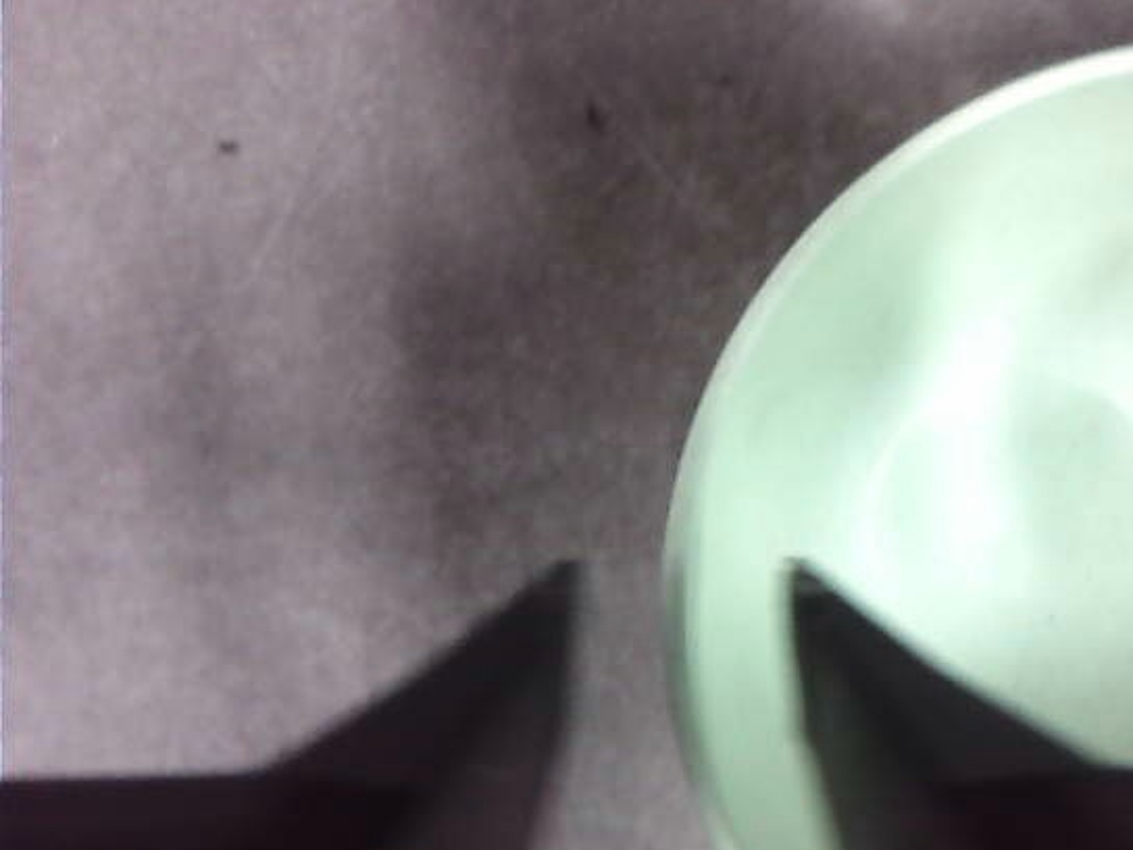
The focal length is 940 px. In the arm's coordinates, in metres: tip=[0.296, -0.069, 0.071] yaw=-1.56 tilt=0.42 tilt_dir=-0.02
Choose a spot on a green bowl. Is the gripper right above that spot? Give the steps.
Green bowl: pixel (1025, 392)
Where the gripper would land: (681, 590)
Gap right in the image: about 0.069 m
Gap up in the image: about 0.031 m
Image right, in the arm's axes = (cos(yaw), sin(yaw)) = (cos(-1.56), sin(-1.56)) = (0.011, -1.000)
Image up, in the arm's axes = (-sin(yaw), cos(yaw)) = (1.000, 0.011)
Move = gap right * image right + gap up * image up = 0.069 * (0.011, -1.000) + 0.031 * (1.000, 0.011) = (0.032, -0.069) m
Target = tip + move = (0.296, -0.069) + (0.032, -0.069) = (0.328, -0.138) m
Length of the move = sqrt(0.032^2 + (-0.069)^2) = 0.076 m
Lined up (within 0.02 m)? 0.076 >= 0.02, so no
